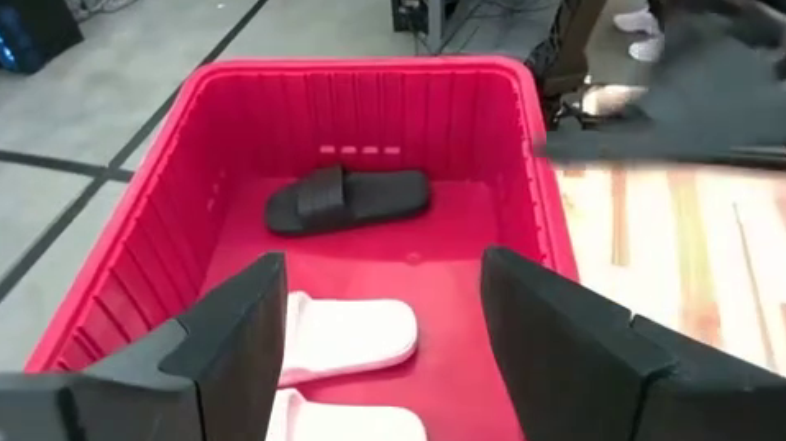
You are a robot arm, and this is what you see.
### Suppose you skip the white shoe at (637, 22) except when it is nearer the camera than the black slide at (338, 200). Do you skip the white shoe?
Yes.

### After a top-bottom mirror of this image, would the white shoe sit in the left or right half?
Right.

### Is the white shoe closer to the image's right edge than to its left edge?
Yes.

### Suppose someone insists the pink slide at (327, 438) is not closer to the camera than the white shoe. Are they right or wrong?
Wrong.

